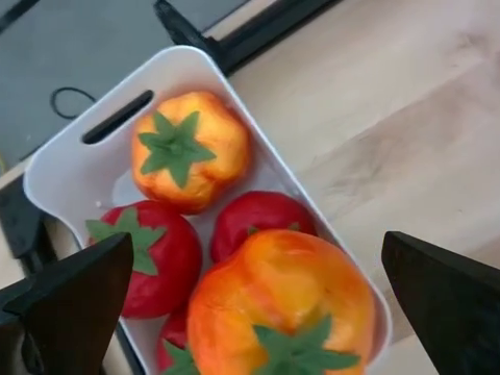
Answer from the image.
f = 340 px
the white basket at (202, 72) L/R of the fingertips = Left.
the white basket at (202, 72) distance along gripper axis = 0.12 m.
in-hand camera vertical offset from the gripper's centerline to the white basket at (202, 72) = Up: 0.05 m.
